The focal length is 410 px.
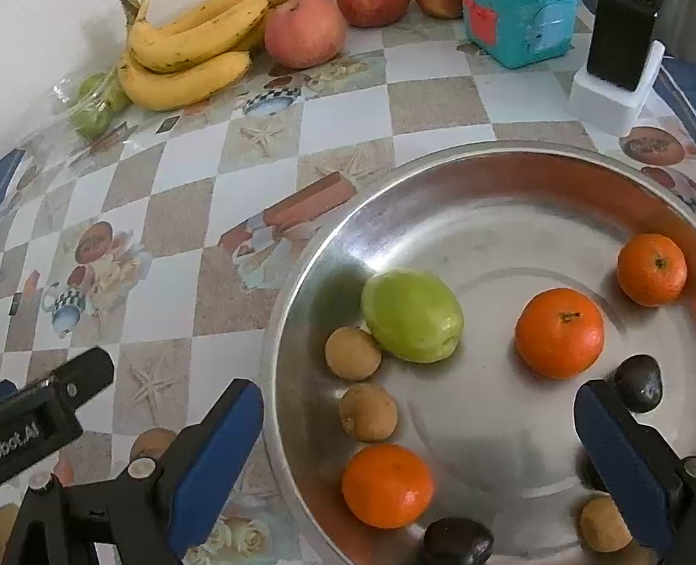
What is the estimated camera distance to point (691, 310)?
148mm

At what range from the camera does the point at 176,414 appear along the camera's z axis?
0.21 m

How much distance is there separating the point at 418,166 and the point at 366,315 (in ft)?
0.27

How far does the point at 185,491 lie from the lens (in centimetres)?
7.1

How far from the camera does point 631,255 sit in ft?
0.51

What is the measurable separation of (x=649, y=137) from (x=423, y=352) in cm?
22.2

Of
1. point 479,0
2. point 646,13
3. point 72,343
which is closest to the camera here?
point 646,13

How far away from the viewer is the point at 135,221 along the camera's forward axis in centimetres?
29.4

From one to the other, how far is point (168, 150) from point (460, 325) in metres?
0.29

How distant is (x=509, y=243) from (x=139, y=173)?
30.9 centimetres

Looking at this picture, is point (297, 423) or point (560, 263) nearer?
point (297, 423)

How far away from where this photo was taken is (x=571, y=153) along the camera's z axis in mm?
180

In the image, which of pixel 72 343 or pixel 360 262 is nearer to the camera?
pixel 360 262

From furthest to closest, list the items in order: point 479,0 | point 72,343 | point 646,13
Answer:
point 72,343 > point 479,0 > point 646,13

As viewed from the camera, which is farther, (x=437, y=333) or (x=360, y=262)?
(x=360, y=262)

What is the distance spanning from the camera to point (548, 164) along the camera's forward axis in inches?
7.36

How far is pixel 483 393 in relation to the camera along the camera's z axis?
17.5 centimetres

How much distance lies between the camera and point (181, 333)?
23.6cm

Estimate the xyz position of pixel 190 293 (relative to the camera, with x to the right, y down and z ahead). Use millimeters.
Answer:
(-102, 7, 246)

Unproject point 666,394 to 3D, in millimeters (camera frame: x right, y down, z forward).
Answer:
(149, 57, 143)

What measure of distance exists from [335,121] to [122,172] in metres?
0.21

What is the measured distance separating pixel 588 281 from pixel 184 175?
29.4 centimetres

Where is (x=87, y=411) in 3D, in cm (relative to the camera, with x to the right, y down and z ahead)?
(-18.8, 8.9, 23.2)
